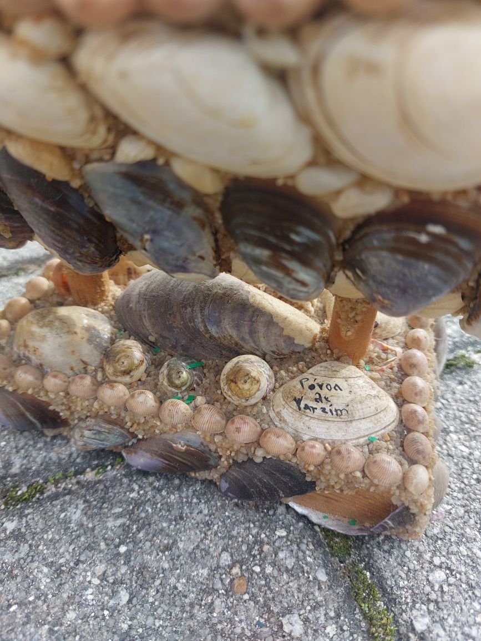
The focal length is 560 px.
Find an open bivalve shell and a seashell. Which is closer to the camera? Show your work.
Open bivalve shell: pixel (334, 405), depth ≈ 17.4 cm
Seashell: pixel (196, 97), depth ≈ 10.4 cm
Depths: 10.4 < 17.4
Answer: seashell
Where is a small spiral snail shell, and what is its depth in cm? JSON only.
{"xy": [246, 380], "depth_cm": 17.8}
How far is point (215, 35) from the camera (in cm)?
10.4
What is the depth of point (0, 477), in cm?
19.4
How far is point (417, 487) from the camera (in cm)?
16.5
